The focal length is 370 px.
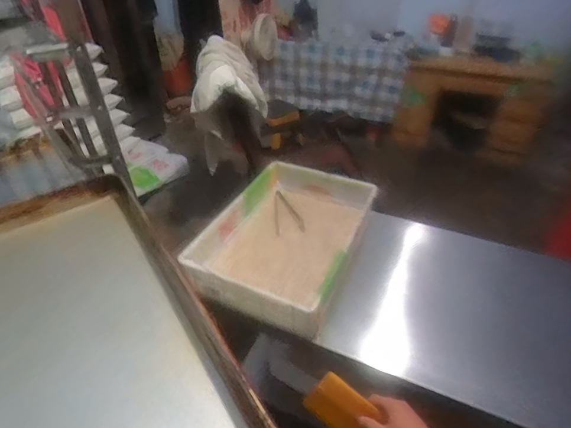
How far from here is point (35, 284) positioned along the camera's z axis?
63.0cm

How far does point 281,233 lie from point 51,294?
738 mm

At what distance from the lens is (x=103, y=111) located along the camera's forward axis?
647 millimetres

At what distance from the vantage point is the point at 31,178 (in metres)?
0.979

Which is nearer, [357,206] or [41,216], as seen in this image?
[41,216]

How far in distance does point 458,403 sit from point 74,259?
87.9 centimetres

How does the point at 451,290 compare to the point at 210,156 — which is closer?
the point at 451,290

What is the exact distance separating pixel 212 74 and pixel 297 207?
87.7 centimetres

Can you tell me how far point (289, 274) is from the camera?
112.0 cm

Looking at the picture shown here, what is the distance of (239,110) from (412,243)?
1.130 meters

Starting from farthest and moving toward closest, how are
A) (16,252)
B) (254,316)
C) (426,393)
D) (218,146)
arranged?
(218,146) → (254,316) → (426,393) → (16,252)

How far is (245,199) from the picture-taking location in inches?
52.17

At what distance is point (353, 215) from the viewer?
138.1cm

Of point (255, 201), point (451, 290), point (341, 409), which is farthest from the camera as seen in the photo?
point (255, 201)

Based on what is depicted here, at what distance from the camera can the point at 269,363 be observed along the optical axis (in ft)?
4.396

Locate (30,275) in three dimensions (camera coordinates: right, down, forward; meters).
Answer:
(-0.437, 0.106, 0.628)

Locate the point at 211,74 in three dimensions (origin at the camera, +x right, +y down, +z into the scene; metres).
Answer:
(-0.362, -0.687, 1.800)

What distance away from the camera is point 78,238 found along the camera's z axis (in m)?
0.649

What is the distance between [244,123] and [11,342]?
1598 mm

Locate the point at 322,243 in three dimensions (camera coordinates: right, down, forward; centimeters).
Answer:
(12.5, 9.9, 124.0)

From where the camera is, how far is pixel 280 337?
3.348 feet

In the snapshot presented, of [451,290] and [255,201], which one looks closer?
[451,290]

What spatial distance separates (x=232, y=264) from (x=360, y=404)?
57.7 centimetres
